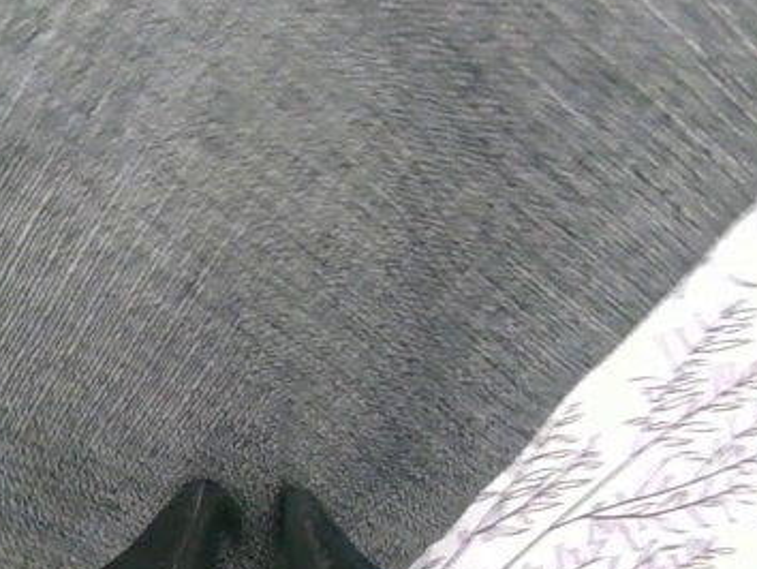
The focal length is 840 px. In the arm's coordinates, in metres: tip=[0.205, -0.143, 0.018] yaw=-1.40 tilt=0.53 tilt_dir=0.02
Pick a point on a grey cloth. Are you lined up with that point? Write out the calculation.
Grey cloth: at (24, 206)
Where the gripper would land: (249, 502)
Offset right in the image ≈ -0.034 m
Offset up in the image ≈ 0.051 m
Image right, in the arm's axes = (cos(yaw), sin(yaw)) = (cos(-1.40), sin(-1.40)) = (0.170, -0.985)
Image up, in the arm's axes = (-sin(yaw), cos(yaw)) = (0.985, 0.170)
Move = offset right × image right + offset up × image up = -0.034 × (0.170, -0.985) + 0.051 × (0.985, 0.170) = (0.044, 0.042) m
New position = tip + move = (0.205, -0.143) + (0.044, 0.042) = (0.249, -0.101) m
Distance to move = √(0.044² + 0.042²) = 0.061 m
Lined up (within 0.02 m)? 0.061 ≥ 0.02, so no
